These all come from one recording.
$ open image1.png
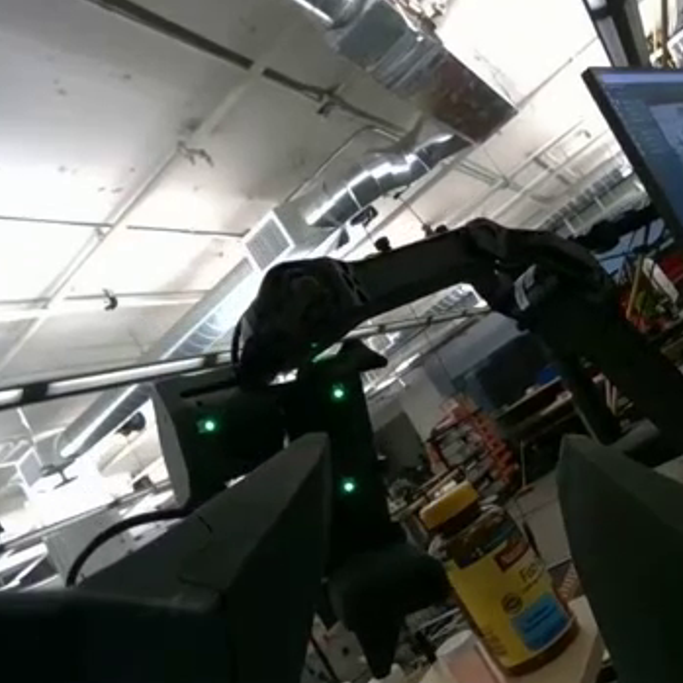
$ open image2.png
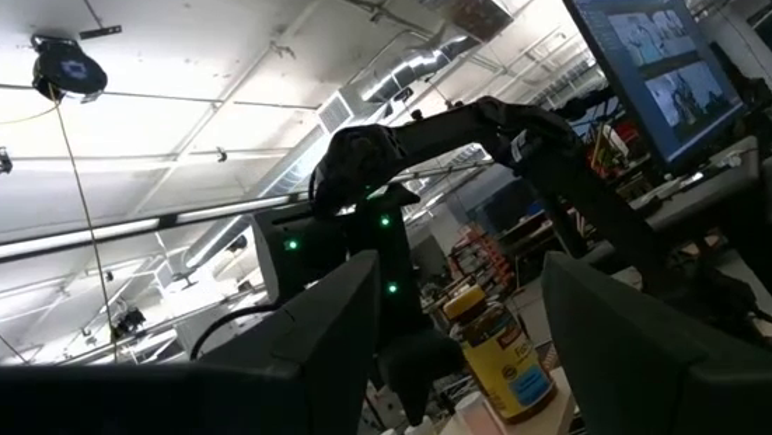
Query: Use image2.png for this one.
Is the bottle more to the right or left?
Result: right
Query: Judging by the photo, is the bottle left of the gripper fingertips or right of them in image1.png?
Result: right
